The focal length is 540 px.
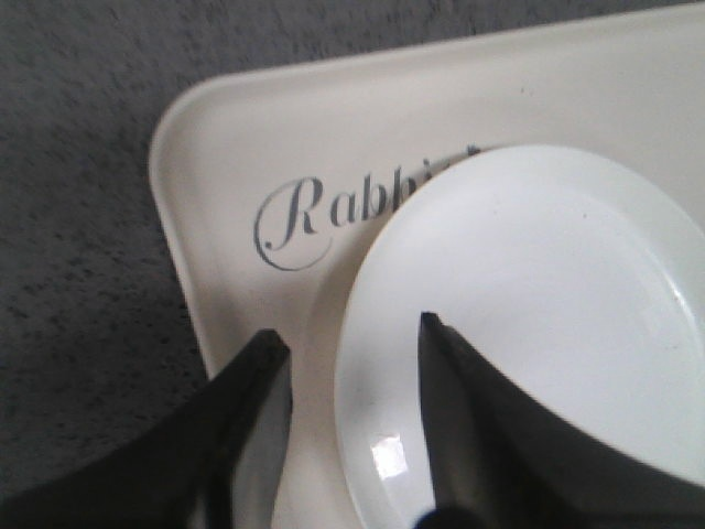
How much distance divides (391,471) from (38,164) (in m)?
0.16

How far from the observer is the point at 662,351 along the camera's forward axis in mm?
233

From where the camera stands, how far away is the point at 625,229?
23.6 centimetres

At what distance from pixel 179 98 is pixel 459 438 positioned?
156 mm

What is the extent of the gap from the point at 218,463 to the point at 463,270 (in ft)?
0.51

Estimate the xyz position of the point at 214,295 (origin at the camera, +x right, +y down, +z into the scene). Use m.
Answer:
(-0.047, 0.019, 0.183)

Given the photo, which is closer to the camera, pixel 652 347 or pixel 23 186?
pixel 23 186

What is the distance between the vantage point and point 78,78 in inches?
7.41

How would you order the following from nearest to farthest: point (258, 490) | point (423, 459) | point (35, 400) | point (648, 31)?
1. point (258, 490)
2. point (35, 400)
3. point (423, 459)
4. point (648, 31)

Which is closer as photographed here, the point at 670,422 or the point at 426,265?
the point at 426,265

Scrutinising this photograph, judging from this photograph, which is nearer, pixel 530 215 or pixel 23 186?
pixel 23 186

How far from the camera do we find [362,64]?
210 millimetres

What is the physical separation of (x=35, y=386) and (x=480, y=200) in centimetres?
16.7

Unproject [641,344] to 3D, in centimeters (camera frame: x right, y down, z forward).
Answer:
(12.2, 4.4, 23.1)

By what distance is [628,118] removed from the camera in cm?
25.8

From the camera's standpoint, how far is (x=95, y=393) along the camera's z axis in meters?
0.17

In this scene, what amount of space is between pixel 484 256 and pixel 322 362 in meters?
0.08

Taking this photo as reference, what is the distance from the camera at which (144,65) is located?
0.641 feet

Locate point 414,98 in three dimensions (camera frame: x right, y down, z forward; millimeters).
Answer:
(25, -58, 221)

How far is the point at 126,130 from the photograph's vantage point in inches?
7.46

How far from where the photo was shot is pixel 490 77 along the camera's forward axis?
0.769ft

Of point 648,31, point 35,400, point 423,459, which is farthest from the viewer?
point 648,31

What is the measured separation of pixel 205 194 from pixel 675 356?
0.21m
